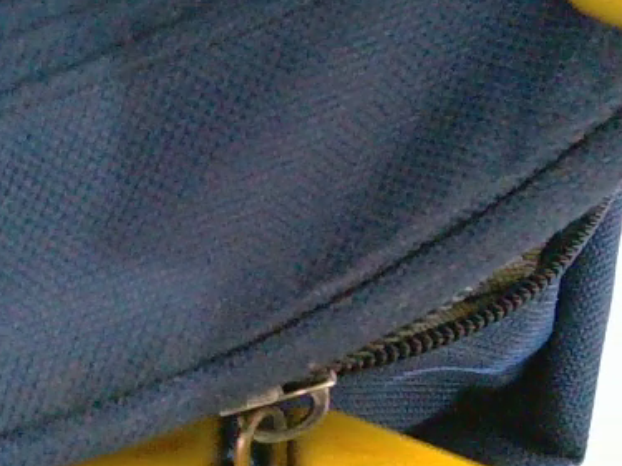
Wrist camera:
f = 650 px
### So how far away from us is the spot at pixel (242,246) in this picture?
0.077 m.

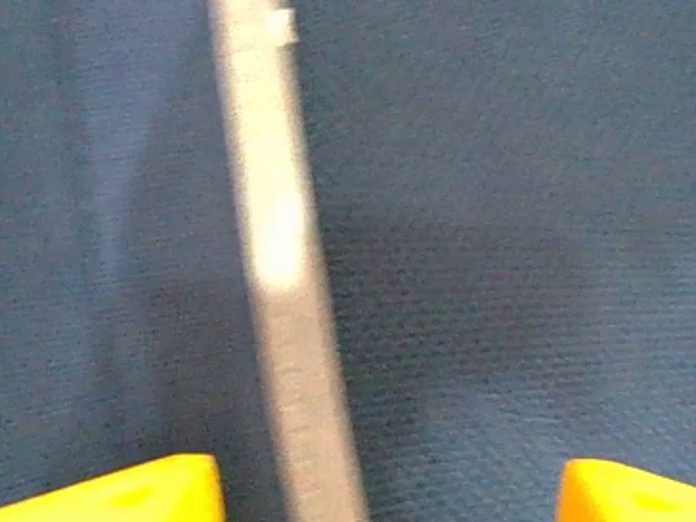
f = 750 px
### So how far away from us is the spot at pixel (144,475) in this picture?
0.084 m.

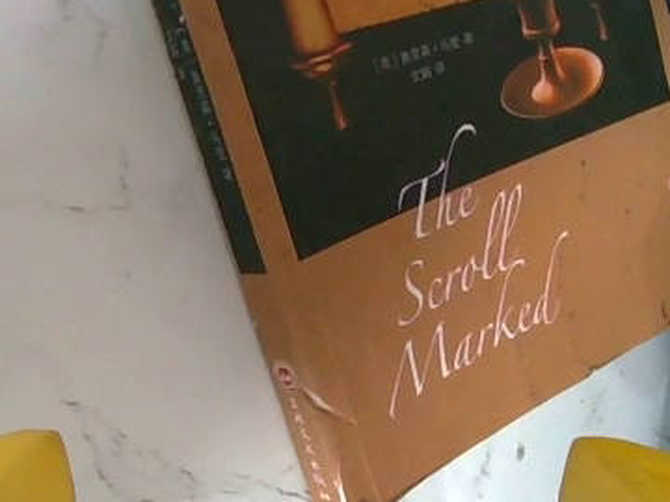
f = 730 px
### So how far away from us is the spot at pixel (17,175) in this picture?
0.134 m.

